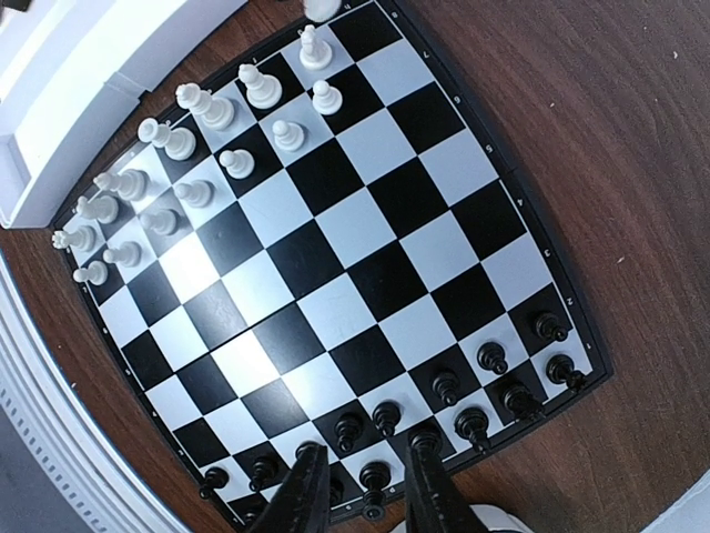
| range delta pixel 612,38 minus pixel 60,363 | -4.4 cm |
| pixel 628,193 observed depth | 19.8 cm |
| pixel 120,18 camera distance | 20.6 cm |
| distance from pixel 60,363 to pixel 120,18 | 27.9 cm |
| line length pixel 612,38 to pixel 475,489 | 32.7 cm |
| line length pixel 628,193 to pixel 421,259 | 14.8 cm |
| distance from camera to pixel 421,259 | 19.3 cm |
